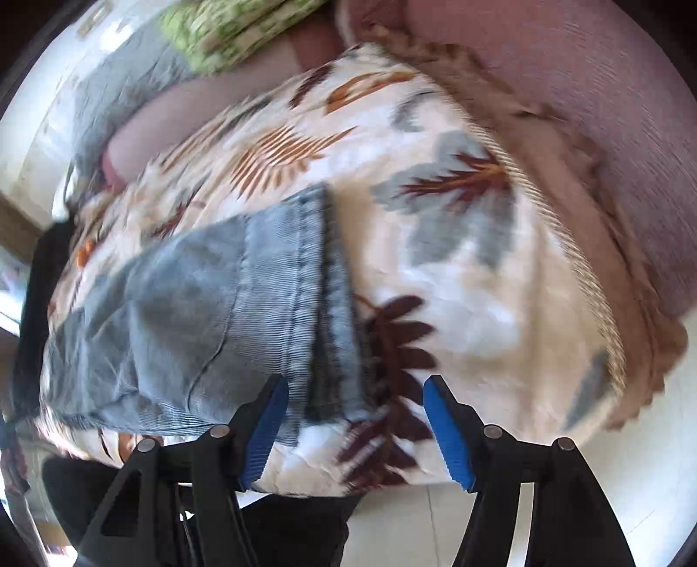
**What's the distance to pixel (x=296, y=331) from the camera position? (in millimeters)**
The range from the camera to pixel (x=296, y=331) is 161 millimeters.

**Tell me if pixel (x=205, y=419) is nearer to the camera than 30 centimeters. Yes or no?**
Yes

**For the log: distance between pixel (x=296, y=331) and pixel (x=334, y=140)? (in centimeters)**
The distance from pixel (x=296, y=331) to pixel (x=334, y=140) is 23.2 centimeters.

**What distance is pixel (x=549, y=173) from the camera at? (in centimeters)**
Seen from the camera, pixel (x=549, y=173) lies at a depth of 16.4 centimeters.

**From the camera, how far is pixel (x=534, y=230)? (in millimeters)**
From the lens, pixel (x=534, y=230) is about 156 millimeters away.

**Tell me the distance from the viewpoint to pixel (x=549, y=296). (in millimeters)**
The depth of pixel (x=549, y=296) is 140 millimeters.

